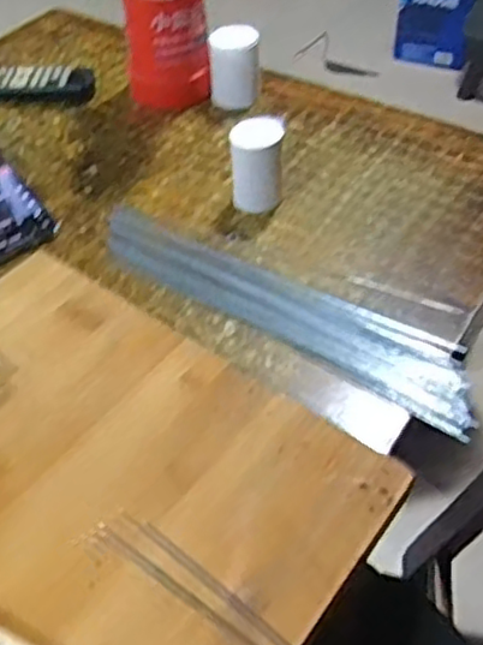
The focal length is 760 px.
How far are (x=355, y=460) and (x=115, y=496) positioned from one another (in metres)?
0.148

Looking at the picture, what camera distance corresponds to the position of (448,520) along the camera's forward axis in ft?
3.300

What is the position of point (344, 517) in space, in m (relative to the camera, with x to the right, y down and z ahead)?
(0.060, 0.112, 0.467)

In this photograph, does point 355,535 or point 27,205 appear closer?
point 355,535

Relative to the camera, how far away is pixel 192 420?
50.2cm

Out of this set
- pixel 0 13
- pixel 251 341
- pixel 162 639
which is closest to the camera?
pixel 162 639

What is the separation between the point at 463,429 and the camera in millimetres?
518

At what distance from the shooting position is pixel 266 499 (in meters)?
0.473

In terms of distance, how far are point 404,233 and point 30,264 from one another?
0.312m

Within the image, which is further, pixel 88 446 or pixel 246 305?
pixel 246 305

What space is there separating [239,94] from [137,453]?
418 millimetres

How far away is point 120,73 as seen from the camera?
2.682ft

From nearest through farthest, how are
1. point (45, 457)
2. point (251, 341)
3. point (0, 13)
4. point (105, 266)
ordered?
1. point (45, 457)
2. point (251, 341)
3. point (105, 266)
4. point (0, 13)

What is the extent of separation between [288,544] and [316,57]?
1666 mm

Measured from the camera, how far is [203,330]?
1.917ft

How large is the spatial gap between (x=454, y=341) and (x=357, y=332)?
70mm

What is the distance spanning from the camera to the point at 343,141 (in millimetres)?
728

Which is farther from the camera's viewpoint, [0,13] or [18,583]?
[0,13]

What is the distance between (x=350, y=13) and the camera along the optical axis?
208.9 cm

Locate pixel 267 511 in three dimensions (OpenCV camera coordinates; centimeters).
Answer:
(1.5, 11.0, 46.8)

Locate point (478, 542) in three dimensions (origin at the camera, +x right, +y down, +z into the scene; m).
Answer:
(0.341, 0.313, 1.162)

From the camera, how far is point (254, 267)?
622mm

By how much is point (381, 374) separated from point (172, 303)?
171 mm
